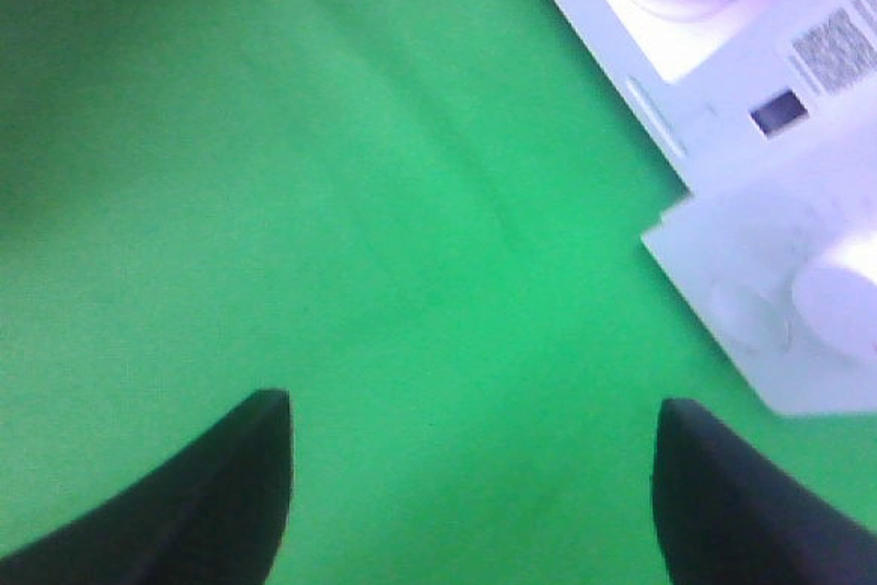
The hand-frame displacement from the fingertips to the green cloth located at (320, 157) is six centimetres left, zero centimetres up and eighteen centimetres forward.
